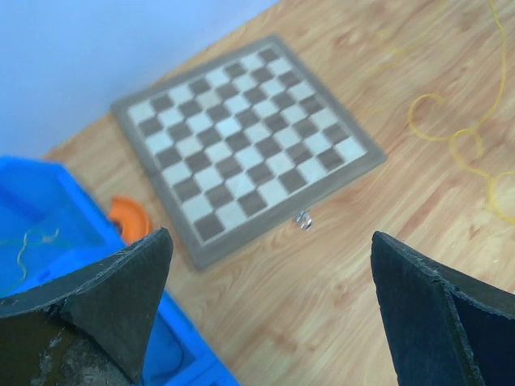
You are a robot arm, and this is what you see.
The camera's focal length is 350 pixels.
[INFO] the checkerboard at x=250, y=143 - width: 28.3 centimetres.
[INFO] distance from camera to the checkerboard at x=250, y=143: 48.2 centimetres.
